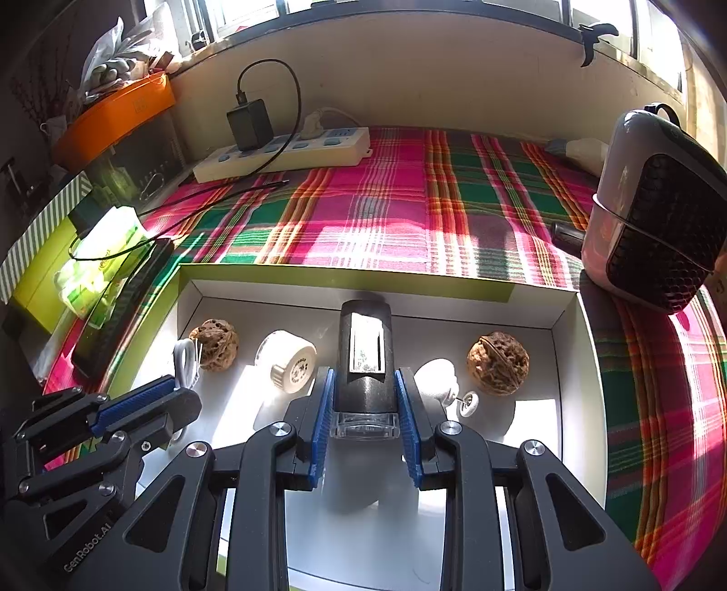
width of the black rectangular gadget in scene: 0.9 inches.
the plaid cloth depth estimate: 8.9 inches.
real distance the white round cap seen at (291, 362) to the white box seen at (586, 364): 5.3 inches.
